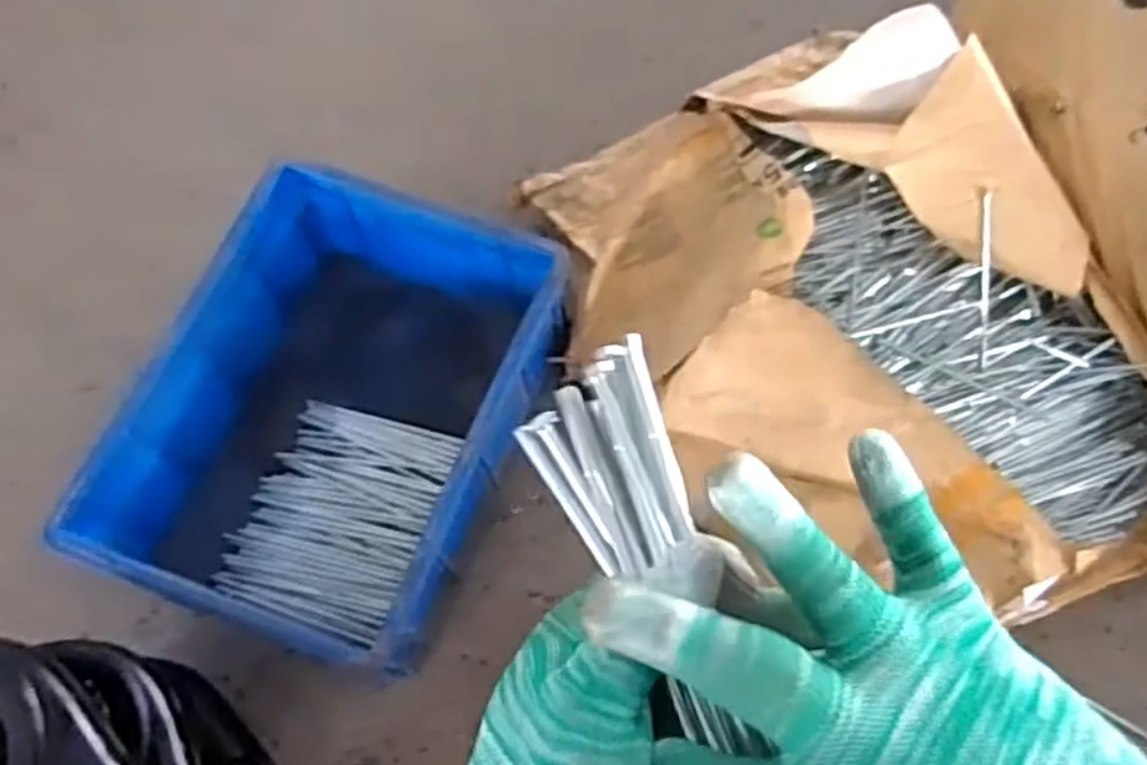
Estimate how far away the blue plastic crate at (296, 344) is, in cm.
82.7
